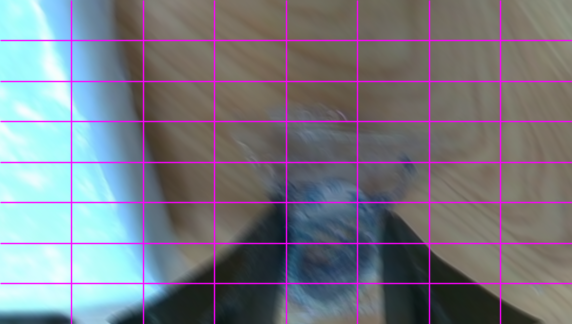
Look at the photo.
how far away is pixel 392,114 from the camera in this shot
~13.9 centimetres

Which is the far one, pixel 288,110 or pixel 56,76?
pixel 288,110

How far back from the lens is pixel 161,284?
~13.9 centimetres

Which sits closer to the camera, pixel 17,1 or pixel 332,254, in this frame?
pixel 17,1

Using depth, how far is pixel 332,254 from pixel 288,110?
~4.2 centimetres

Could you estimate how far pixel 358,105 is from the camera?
~13.7 centimetres

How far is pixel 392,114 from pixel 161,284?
~7.7 centimetres

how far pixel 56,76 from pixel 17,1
~1.5 centimetres

